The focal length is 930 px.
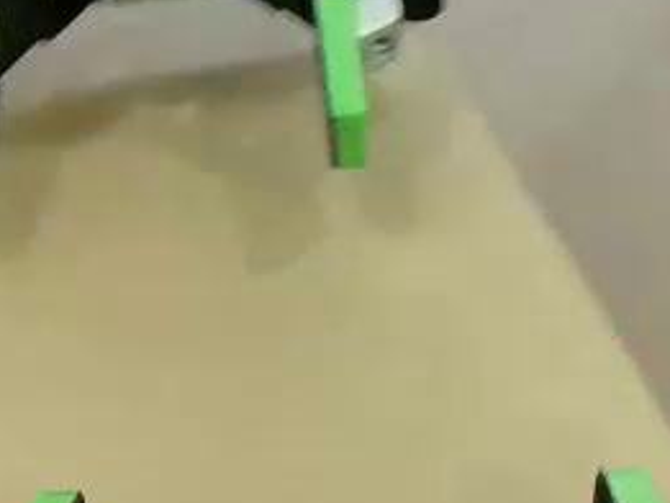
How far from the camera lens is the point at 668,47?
1.228ft

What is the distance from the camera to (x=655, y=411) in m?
0.155

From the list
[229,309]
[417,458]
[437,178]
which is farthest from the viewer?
[437,178]

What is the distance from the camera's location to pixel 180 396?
16.9cm

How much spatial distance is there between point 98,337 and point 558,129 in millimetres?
219

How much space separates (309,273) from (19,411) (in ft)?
0.223

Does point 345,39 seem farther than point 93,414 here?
Yes

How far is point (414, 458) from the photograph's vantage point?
0.507ft

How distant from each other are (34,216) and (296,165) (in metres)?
0.069

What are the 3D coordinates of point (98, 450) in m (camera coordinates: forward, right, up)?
(0.161, -0.042, -0.036)

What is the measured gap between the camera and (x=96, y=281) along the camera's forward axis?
213 millimetres

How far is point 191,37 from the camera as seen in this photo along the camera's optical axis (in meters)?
0.462

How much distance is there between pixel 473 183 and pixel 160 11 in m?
0.316

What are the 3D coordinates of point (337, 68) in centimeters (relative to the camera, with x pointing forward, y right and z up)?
(19.5, 0.1, 3.9)

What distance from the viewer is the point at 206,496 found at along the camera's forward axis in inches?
5.98

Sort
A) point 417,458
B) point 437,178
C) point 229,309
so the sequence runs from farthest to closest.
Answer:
point 437,178
point 229,309
point 417,458

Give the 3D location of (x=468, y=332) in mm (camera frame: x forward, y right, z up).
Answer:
(173, 25, -15)

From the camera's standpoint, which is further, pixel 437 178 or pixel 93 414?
pixel 437 178

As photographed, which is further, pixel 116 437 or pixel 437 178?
pixel 437 178

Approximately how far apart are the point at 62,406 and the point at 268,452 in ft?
0.176

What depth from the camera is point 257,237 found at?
0.716 feet

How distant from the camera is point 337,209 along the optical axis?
22.3 cm

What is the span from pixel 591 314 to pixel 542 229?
0.045 meters
